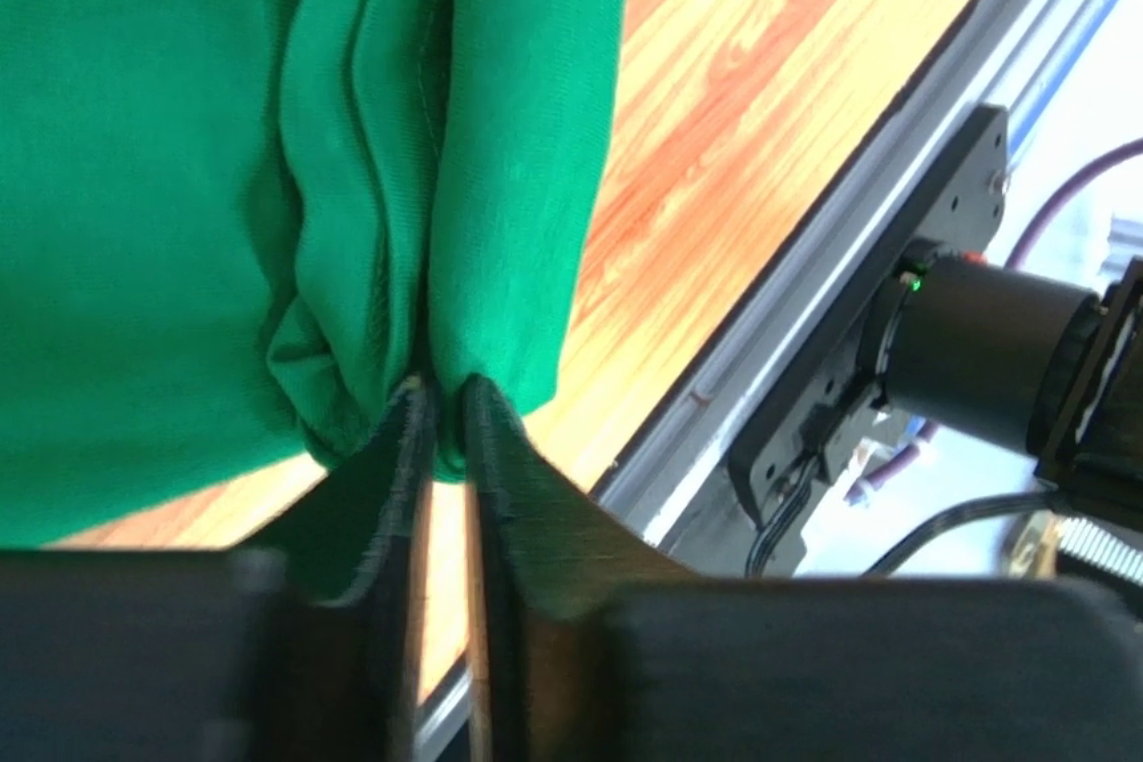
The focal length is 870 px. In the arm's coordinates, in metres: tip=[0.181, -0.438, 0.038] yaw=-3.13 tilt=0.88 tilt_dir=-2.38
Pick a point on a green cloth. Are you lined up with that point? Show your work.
Green cloth: at (103, 95)
Where the gripper would land if lowered vertically: (367, 359)
Error right in the picture ~ -0.046 m
Error up in the picture ~ 0.054 m
Picture right, in the arm's axes = (cos(yaw), sin(yaw)) = (cos(-3.13), sin(-3.13)) = (-1.000, -0.012)
Picture up, in the arm's axes = (-sin(yaw), cos(yaw)) = (0.012, -1.000)
Move = error right * picture right + error up * picture up = -0.046 * (-1.000, -0.012) + 0.054 * (0.012, -1.000) = (0.047, -0.053) m
Goal = tip + move = (0.181, -0.438) + (0.047, -0.053) = (0.228, -0.491) m
Distance to move = sqrt(0.047**2 + (-0.053)**2) = 0.071 m
Lined up (within 0.02 m)? 0.071 >= 0.02, so no
